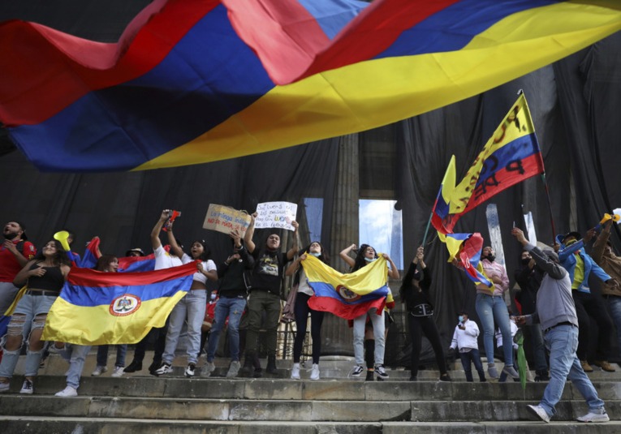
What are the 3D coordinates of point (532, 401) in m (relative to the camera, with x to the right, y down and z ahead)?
(2.31, 1.92, 4.92)

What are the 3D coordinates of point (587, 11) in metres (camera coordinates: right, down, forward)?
(1.85, -1.37, 3.16)

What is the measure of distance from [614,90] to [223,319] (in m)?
9.19

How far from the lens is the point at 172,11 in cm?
365

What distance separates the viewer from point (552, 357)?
436cm

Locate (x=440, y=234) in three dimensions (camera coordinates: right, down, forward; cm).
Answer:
(160, 22, 584)

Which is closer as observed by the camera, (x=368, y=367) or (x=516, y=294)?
(x=368, y=367)

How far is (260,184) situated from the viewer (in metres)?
9.03

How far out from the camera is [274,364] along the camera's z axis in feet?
18.8

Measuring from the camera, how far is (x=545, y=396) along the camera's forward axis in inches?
166

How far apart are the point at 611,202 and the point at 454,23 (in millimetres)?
7161

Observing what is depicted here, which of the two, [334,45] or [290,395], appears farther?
[290,395]

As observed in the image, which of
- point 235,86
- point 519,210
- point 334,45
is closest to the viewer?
point 334,45

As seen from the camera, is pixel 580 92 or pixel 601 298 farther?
pixel 580 92

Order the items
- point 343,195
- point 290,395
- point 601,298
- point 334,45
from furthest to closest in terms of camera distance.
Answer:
point 343,195, point 601,298, point 290,395, point 334,45

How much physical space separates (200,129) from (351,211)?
687cm

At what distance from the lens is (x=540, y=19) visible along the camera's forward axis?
3.27 meters

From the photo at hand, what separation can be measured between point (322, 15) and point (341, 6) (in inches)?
13.3

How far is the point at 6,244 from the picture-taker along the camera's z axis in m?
5.36

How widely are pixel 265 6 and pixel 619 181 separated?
820 centimetres

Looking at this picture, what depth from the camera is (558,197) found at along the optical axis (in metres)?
8.81

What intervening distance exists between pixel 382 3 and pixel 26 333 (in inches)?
192

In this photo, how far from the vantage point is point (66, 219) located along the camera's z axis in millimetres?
8984
